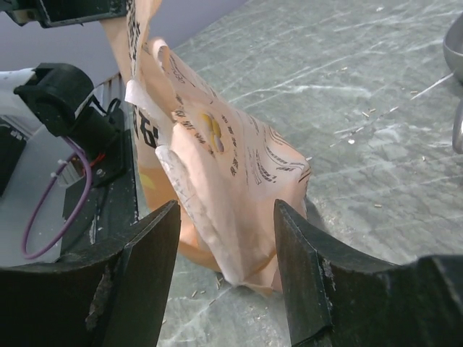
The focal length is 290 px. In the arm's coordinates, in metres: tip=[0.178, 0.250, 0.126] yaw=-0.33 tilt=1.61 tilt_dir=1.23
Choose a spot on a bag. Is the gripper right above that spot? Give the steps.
Bag: pixel (210, 157)
Going straight down, the gripper lands at: (226, 207)
Gap right in the image ≈ -0.002 m
Gap up in the image ≈ 0.022 m
Image right, in the arm's axes = (cos(yaw), sin(yaw)) = (cos(-0.33), sin(-0.33)) = (0.946, -0.324)
Image up, in the arm's axes = (-sin(yaw), cos(yaw)) = (0.324, 0.946)
Move = gap right × image right + gap up × image up = -0.002 × (0.946, -0.324) + 0.022 × (0.324, 0.946) = (0.005, 0.021) m
New position = tip + move = (0.178, 0.250) + (0.005, 0.021) = (0.183, 0.271) m
Length of the move = √(0.005² + 0.021²) = 0.022 m
Lined up (within 0.02 m)? 0.022 ≥ 0.02, so no
